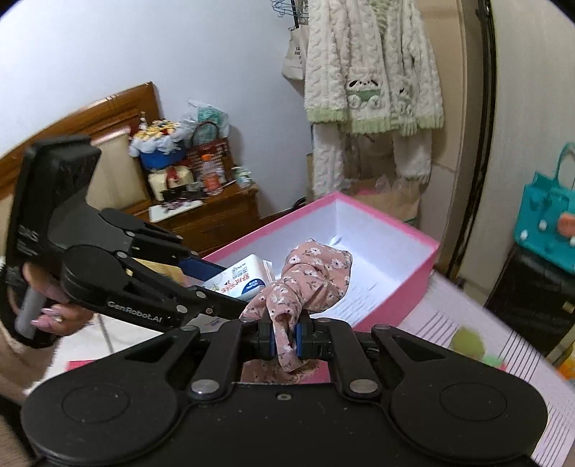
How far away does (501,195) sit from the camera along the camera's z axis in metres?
0.705

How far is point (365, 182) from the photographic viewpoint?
115.1cm

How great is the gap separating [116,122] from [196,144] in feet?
1.323

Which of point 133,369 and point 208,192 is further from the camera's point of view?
point 208,192

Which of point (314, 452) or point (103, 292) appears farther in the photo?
point (103, 292)

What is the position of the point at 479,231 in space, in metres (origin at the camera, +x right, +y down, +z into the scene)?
(0.771, -0.068, 0.848)

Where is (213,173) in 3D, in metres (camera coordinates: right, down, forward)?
(-0.283, -0.306, 1.028)

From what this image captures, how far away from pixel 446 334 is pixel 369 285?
0.145 meters

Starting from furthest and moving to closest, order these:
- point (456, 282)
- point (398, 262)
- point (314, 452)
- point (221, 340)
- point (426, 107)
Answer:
point (456, 282), point (426, 107), point (398, 262), point (221, 340), point (314, 452)

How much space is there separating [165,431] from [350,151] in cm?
151.6

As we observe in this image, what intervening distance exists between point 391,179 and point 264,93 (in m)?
0.751

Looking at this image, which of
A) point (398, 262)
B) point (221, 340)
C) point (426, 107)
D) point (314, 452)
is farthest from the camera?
point (426, 107)

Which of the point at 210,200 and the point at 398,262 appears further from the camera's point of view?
the point at 210,200

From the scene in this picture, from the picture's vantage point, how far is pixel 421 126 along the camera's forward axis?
2.723ft

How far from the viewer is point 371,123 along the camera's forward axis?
30.49 inches

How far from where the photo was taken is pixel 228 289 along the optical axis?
0.205m

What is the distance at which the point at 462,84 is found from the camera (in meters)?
0.703

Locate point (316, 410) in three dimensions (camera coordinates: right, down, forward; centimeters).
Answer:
(0.8, 3.7, 5.3)

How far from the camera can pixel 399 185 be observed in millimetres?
1032

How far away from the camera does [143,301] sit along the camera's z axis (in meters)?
0.131

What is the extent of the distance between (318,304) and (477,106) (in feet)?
3.795

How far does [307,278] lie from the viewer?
14.9cm

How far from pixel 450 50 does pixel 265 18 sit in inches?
33.69
